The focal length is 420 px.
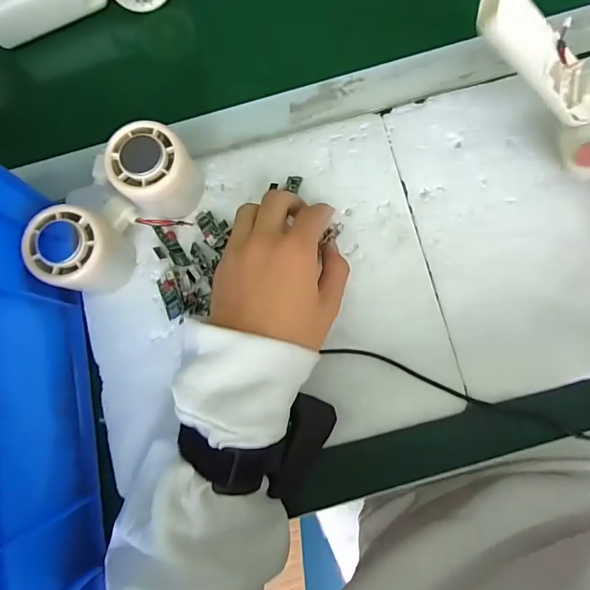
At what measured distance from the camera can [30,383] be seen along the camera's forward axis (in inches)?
11.33

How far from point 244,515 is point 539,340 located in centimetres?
24.4

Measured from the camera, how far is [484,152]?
0.334 metres

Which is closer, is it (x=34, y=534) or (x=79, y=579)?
(x=34, y=534)

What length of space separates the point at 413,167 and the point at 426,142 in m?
0.023

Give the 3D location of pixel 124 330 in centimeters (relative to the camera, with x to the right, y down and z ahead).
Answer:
(-13.4, 2.8, 34.5)

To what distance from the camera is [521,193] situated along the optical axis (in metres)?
0.323

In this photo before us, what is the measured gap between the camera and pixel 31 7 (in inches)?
14.78

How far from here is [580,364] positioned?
302 mm

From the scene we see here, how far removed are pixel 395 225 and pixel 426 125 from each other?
90 mm

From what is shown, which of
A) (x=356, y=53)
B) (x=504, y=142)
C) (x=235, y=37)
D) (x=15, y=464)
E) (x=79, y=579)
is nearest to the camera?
(x=15, y=464)

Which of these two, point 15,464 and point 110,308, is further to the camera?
point 110,308

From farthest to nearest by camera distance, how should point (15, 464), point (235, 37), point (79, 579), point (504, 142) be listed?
point (235, 37), point (504, 142), point (79, 579), point (15, 464)

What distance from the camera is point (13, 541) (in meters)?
0.246

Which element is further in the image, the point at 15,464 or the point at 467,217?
the point at 467,217

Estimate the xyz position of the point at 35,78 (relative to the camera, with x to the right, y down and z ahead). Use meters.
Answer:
(-0.256, -0.216, 0.443)

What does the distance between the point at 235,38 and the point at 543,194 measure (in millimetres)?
555

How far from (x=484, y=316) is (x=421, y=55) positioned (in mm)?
234

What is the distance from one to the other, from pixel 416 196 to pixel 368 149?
0.181 feet

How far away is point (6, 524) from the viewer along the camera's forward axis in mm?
241

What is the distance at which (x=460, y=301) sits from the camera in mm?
323

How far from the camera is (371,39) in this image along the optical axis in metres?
0.767

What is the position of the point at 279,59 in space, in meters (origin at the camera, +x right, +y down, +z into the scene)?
(-0.022, -0.400, 0.726)
